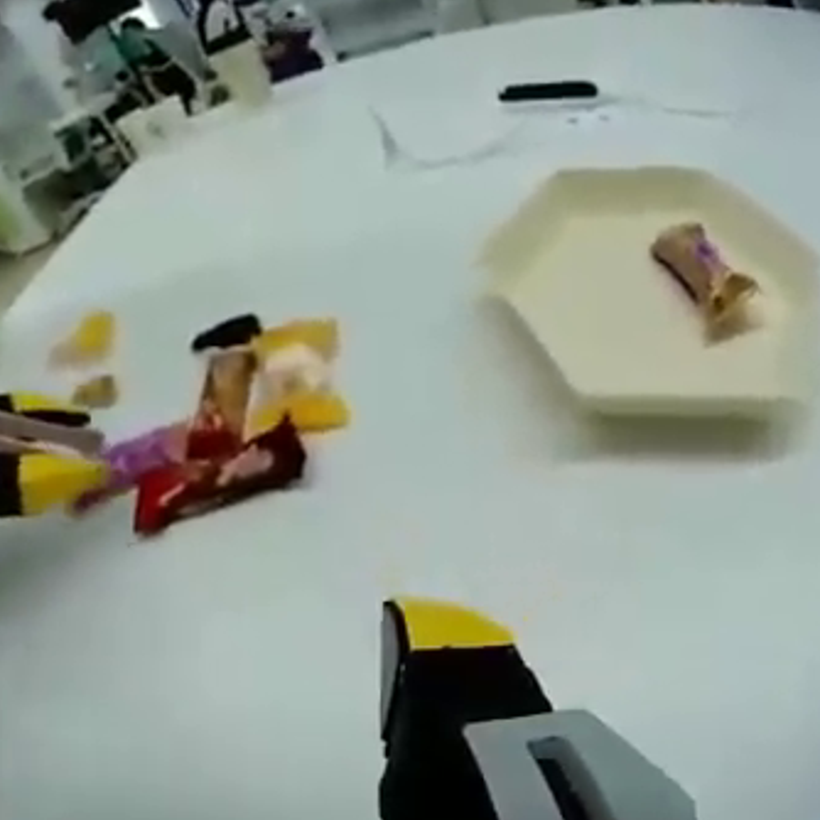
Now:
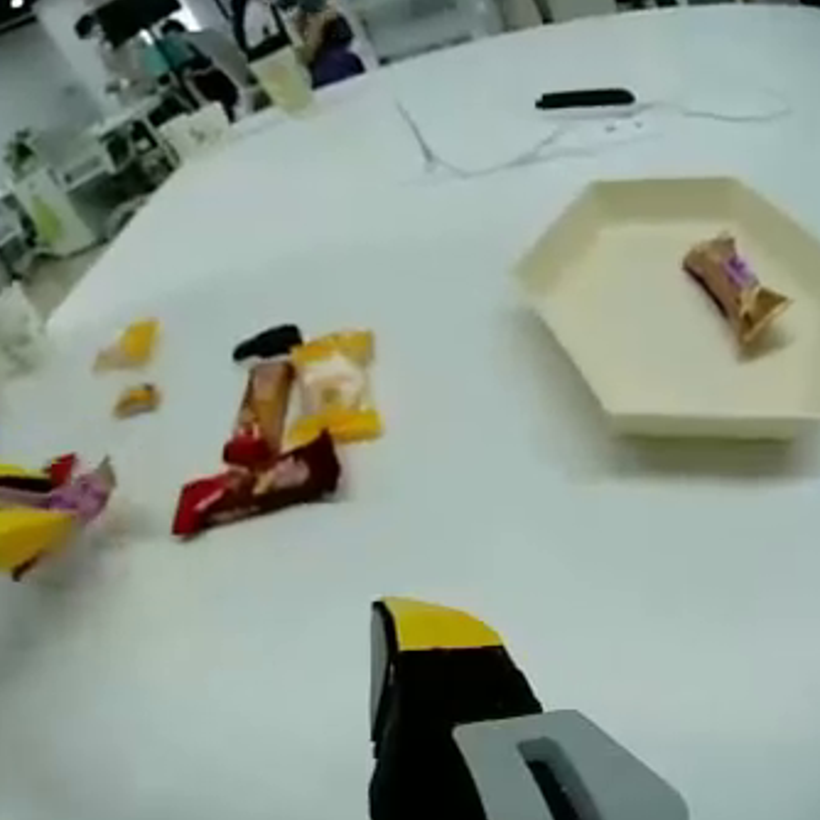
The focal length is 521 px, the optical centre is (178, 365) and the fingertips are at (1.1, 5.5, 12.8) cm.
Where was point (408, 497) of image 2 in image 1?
[374, 483]
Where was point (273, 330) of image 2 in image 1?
[232, 320]
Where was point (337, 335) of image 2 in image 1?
[298, 323]
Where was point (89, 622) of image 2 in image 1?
[53, 615]
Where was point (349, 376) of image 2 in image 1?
[312, 365]
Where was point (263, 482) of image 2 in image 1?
[227, 472]
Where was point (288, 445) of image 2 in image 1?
[250, 433]
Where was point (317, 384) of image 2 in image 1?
[279, 372]
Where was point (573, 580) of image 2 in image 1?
[548, 562]
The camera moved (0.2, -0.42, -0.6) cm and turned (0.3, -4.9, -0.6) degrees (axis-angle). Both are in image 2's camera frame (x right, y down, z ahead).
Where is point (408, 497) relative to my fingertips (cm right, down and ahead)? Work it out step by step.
In image 1: (374, 483)
Lens distortion: too large to triangulate
Depth by eye ≈ 21.6 cm
Right of the camera ≈ 10.5 cm
Down from the camera ≈ 6.0 cm
From the fingertips = (right, down, depth) − fingertips = (10.5, 6.0, 21.6) − (1.1, 5.5, 12.8) = (9.4, 0.5, 8.8) cm
Would closing now pinch that exact spot? no
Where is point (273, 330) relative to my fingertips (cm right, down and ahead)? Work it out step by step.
In image 1: (232, 320)
Lens distortion: small
Corrected for the turn = (232, 320) rotated by (-0.3, 4.9, 0.6) degrees = (278, 323)
Disparity in y = 323 − 330 = -7 px, too small to triangulate
Depth by eye ≈ 35.7 cm
Right of the camera = (x − centre x) × depth ÷ focal length = (273 − 178) × 35.7 ÷ 521 = 6.5 cm
Down from the camera = (y − centre y) × depth ÷ focal length = (330 − 365) × 35.7 ÷ 521 = -2.4 cm
From the fingertips = (right, down, depth) − fingertips = (6.5, -2.4, 35.7) − (1.1, 5.5, 12.8) = (5.4, -7.9, 22.9) cm
Would closing now pinch that exact spot? no
